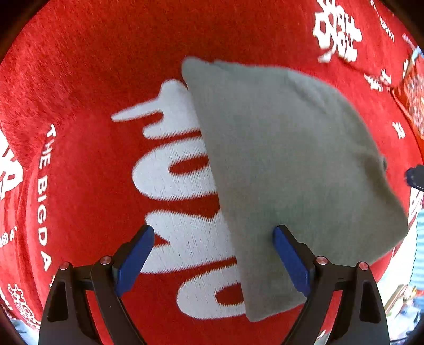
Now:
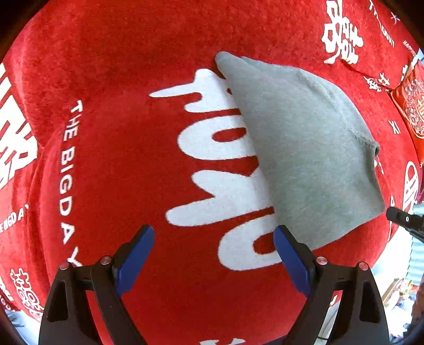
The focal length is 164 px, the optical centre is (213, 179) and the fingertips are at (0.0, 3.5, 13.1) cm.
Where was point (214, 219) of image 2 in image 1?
[170, 268]
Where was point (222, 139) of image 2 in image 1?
[180, 171]
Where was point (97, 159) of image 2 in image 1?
[66, 189]
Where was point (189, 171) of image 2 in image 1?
[143, 210]
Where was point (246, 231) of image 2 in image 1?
[207, 282]
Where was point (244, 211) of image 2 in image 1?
[203, 261]
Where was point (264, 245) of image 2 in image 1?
[228, 296]
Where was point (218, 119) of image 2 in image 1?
[177, 146]
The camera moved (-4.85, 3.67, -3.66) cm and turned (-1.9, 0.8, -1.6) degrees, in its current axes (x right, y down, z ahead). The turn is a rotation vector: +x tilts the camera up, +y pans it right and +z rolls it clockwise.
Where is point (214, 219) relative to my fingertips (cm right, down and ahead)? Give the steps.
Same point in image 1: (170, 268)
Lens distortion: too large to triangulate
Depth ≈ 18.0 cm
Right of the camera = (x - centre x) · depth / focal length = (214 - 213) · 18.0 / 164 = 0.1 cm
Down from the camera = (y - centre y) · depth / focal length = (219 - 179) · 18.0 / 164 = 4.4 cm
Offset = (right, down, depth) - fingertips = (0.1, 4.4, 18.0) - (0.0, 3.5, 13.1) = (0.1, 0.9, 4.9) cm
Is that point where the fingertips would close? no
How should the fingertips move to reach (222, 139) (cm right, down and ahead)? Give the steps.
Same point in image 1: (180, 171)
Lens distortion: small
With the camera's turn undone = (180, 171) rotated by (1.9, -0.8, 1.6) degrees = (178, 165)
Shift in x = 178 - 222 = -44 px
Pixels from centre = 178 - 213 = -35 px
Depth = (focal length · move right - pixels from centre · move ahead) / shift = (164 · (-4.85) - (-35) · (-3.66)) / (-44) = (-795.4 - 128.1) / (-44) = -923.5 / (-44) = 21.0 cm
Right of the camera ≈ 1.3 cm
Down from the camera ≈ -5.3 cm
Offset = (right, down, depth) - fingertips = (1.3, -5.3, 21.0) - (0.0, 3.5, 13.1) = (1.3, -8.8, 7.9) cm
Is that point where the fingertips would close? no
